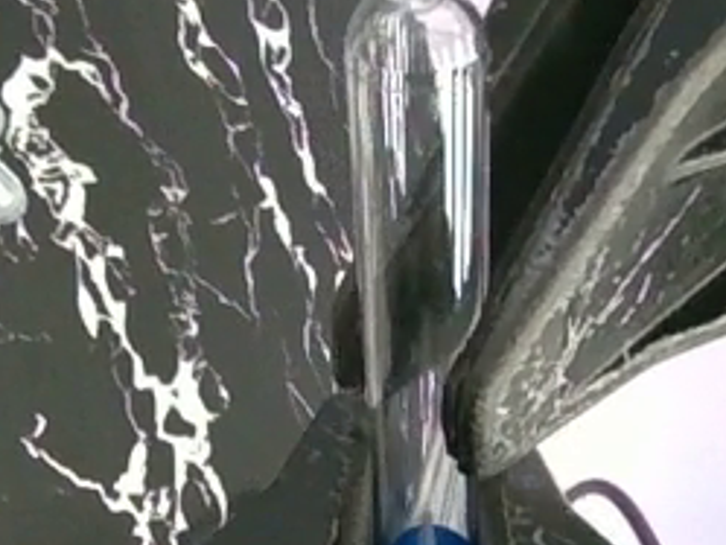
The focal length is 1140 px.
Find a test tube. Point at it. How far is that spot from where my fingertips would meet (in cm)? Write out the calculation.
Where the fingertips would meet: at (435, 438), depth ≈ 14.9 cm
Test tube: at (418, 33), depth ≈ 9.0 cm
Ahead = object depth − fingertip depth = 9.0 − 14.9 = -5.9 cm
Right of the fingertips ≈ -0.1 cm
Down from the fingertips ≈ -4.0 cm
Total distance = √(ahead² + right² + down²) = √((-5.9)² + (-0.1)² + (-4.0)²) = 7.1 cm
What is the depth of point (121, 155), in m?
0.36
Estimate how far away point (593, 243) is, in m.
0.11
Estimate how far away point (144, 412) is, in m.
0.36
